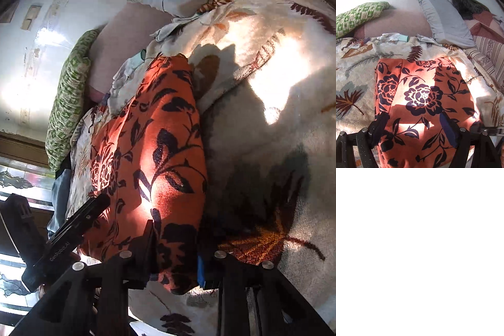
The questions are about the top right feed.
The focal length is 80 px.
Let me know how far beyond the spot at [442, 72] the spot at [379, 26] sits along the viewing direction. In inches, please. about 6.2 in
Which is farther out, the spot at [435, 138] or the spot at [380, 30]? the spot at [380, 30]
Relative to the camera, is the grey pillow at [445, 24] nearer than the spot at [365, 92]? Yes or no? no
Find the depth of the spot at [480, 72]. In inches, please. about 16.3 in
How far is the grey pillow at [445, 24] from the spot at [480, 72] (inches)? about 14.0 in
